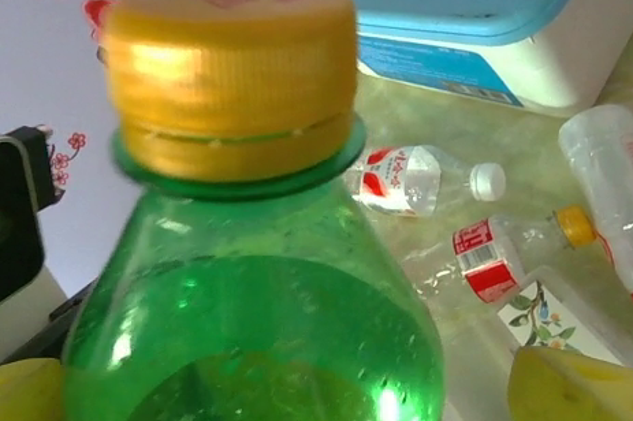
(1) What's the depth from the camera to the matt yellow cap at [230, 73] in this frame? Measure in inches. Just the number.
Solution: 2.6
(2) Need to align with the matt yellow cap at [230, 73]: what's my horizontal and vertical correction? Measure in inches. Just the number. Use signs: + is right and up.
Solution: (-0.3, +2.2)
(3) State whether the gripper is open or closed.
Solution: The gripper is open, with its yellow fingers spread wide apart.
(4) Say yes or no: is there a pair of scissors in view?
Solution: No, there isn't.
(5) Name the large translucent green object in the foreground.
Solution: A plastic bottle
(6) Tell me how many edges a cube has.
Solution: A cube has twelve edges.
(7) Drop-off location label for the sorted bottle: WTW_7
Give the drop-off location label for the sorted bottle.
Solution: WTW_7
